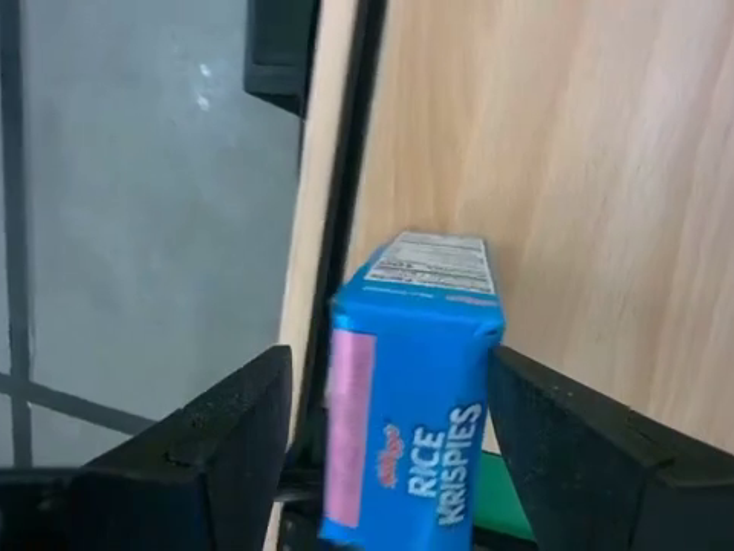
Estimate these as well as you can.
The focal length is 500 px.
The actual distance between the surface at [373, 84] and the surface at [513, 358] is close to 0.169 m.
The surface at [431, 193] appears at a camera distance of 0.229 m.
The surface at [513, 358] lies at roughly 0.099 m from the camera.
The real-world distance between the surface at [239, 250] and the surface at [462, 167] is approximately 1.023 m.
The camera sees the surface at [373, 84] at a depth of 0.229 m.
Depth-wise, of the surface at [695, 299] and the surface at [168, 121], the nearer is the surface at [695, 299].
